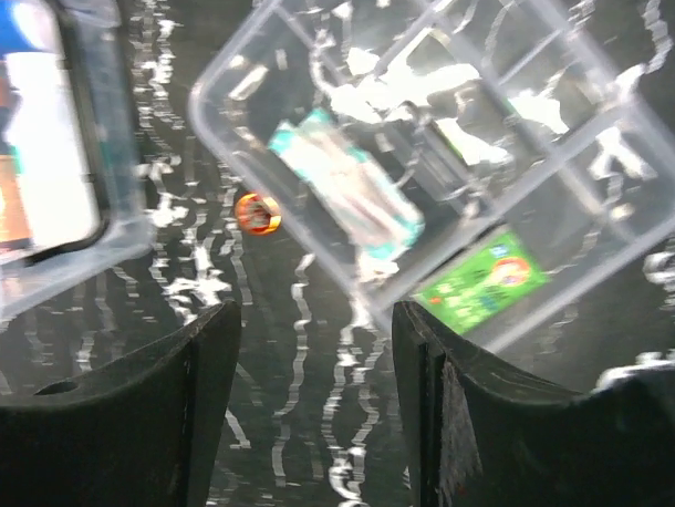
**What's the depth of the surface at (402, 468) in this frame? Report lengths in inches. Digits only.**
11.3

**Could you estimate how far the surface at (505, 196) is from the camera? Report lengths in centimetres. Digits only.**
22.7

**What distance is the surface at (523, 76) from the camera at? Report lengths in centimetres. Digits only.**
21.1

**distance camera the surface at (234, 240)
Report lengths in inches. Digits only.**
10.4

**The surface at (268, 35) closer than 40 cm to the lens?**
Yes.

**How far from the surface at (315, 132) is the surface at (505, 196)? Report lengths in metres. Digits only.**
0.106

